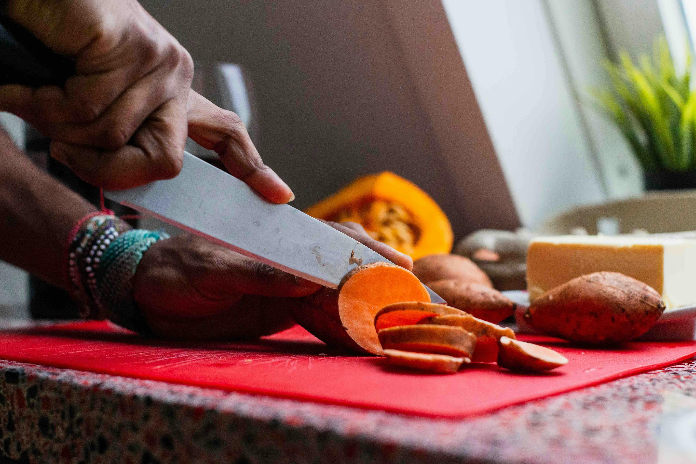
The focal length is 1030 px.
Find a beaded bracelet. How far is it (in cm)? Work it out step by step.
Location: (107, 268)
Edges: (103, 213), (113, 321)
Size in pixels = sqrt((113 - 103)**2 + (321 - 213)**2) = 108 px
Actual size ~ 7.3 cm
Distance = focal length * actual size / size in pixels = 1030 * 7.3 / 108 = 69.6 cm
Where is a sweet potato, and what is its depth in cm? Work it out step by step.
Location: (596, 309)
Edges: (524, 316), (663, 304)
Size in pixels = sqrt((663 - 524)**2 + (316 - 304)**2) = 140 px
Actual size ~ 8.5 cm
Distance = focal length * actual size / size in pixels = 1030 * 8.5 / 140 = 62.5 cm
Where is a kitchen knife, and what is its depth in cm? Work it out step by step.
Location: (248, 224)
Edges: (104, 193), (443, 302)
Size in pixels = sqrt((443 - 104)**2 + (302 - 193)**2) = 356 px
Actual size ~ 19.9 cm
Distance = focal length * actual size / size in pixels = 1030 * 19.9 / 356 = 57.6 cm
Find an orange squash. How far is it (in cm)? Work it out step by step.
Location: (390, 214)
Edges: (332, 195), (453, 235)
Size in pixels = sqrt((453 - 332)**2 + (235 - 195)**2) = 127 px
Actual size ~ 12.0 cm
Distance = focal length * actual size / size in pixels = 1030 * 12.0 / 127 = 97.3 cm
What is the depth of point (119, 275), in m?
0.681
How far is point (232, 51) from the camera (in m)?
1.016
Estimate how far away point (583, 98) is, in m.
1.162
